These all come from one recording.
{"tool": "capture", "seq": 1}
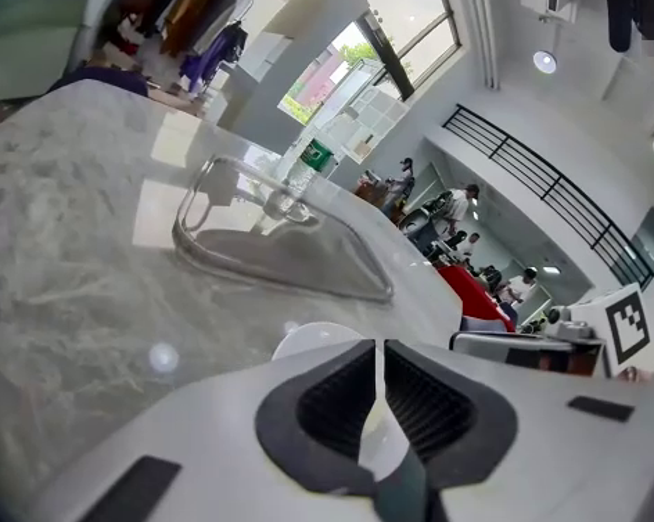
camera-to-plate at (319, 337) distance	0.22 m
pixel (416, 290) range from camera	0.52 m
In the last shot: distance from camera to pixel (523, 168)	2.94 m
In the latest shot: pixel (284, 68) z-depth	1.22 m
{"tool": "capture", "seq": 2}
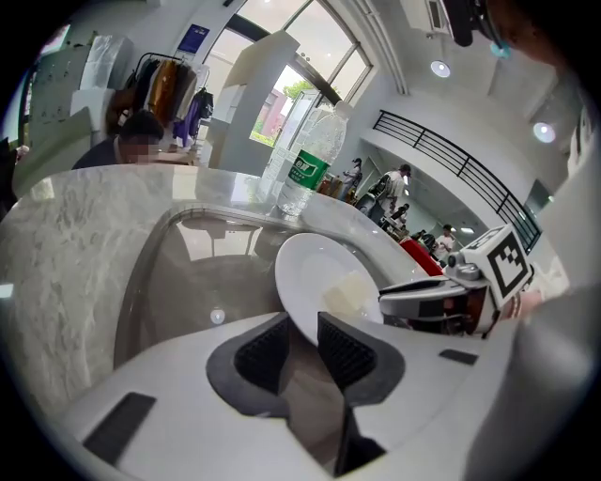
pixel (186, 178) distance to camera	0.20 m
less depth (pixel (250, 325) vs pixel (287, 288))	Pixel (250, 325)
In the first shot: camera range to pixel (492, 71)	2.68 m
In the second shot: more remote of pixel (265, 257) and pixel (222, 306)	Pixel (265, 257)
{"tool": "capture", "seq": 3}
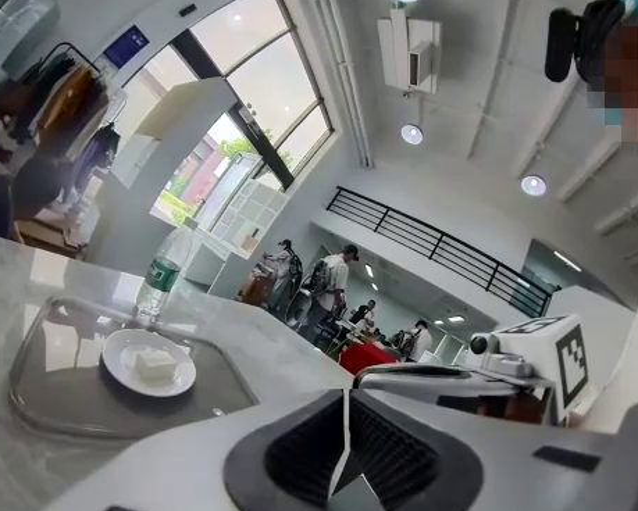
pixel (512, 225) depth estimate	4.00 m
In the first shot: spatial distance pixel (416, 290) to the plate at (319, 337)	0.39 m
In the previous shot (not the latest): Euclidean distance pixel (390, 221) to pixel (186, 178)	3.41 m
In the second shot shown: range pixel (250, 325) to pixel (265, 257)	0.09 m
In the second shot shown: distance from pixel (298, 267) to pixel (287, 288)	0.03 m
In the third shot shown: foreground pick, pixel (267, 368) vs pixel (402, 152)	Pixel (267, 368)
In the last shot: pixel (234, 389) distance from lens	0.34 m
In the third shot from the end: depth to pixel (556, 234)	2.49 m
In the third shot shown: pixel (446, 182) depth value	4.98 m
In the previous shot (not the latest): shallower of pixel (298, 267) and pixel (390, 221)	Pixel (298, 267)
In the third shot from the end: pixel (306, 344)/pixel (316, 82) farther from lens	Pixel (316, 82)
